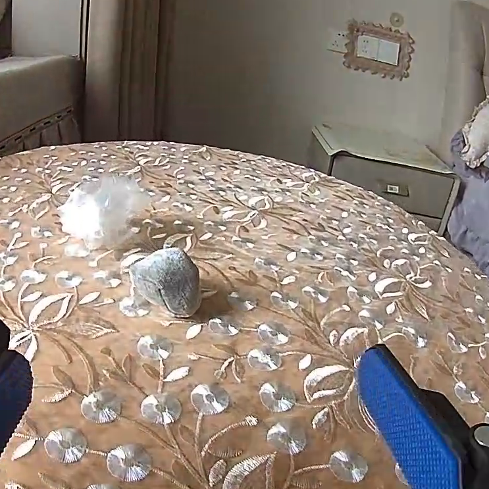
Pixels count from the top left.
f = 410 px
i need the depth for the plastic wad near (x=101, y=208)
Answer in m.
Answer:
0.358m.
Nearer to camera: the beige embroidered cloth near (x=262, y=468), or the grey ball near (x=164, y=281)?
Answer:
The beige embroidered cloth.
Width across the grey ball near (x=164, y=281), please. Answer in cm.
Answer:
5.1cm.
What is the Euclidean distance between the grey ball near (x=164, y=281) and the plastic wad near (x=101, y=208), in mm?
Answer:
109mm.
